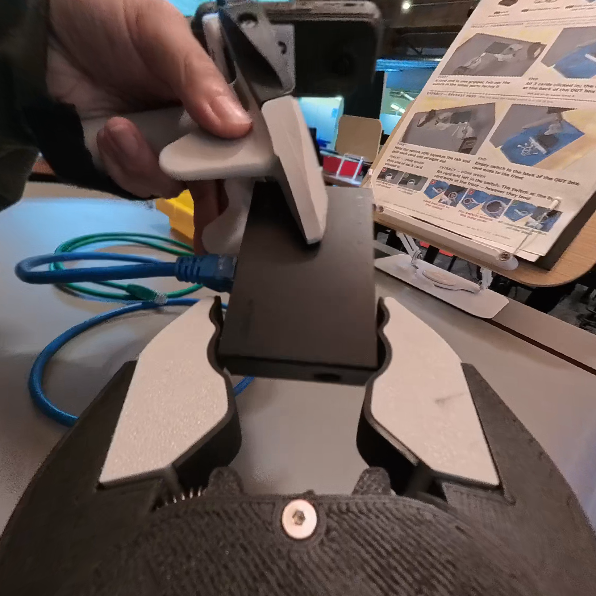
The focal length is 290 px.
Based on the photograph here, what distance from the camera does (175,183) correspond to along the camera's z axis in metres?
0.166

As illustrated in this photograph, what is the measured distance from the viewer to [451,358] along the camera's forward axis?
0.089 meters

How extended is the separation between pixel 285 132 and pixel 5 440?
21.7 cm

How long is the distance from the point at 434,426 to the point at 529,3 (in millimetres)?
687

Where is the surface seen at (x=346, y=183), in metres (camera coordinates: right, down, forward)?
(0.334, -0.745, 1.989)

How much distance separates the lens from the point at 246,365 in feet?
0.331

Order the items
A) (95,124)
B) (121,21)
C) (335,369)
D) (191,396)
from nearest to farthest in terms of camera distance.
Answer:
(191,396) < (335,369) < (121,21) < (95,124)

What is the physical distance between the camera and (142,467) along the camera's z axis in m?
0.060

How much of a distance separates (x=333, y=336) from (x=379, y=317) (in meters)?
0.028

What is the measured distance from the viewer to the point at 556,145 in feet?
1.247

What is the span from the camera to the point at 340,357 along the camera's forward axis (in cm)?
9.7

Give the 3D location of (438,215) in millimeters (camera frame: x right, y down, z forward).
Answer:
(208, -118, 433)

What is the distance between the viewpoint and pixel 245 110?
0.125 m

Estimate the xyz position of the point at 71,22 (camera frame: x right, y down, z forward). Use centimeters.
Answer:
(-9.9, -12.0, 13.7)

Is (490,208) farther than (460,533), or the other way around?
(490,208)

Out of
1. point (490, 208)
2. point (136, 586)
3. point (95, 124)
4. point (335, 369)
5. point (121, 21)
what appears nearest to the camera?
point (136, 586)

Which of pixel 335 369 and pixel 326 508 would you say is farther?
pixel 335 369

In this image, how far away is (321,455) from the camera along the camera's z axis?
189 mm

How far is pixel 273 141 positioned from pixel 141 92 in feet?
0.300

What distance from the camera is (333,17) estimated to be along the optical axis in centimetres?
17.6

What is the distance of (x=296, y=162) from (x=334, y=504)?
0.357 ft

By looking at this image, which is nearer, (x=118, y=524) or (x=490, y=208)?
(x=118, y=524)

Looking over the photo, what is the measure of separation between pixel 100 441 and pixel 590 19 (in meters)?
0.682
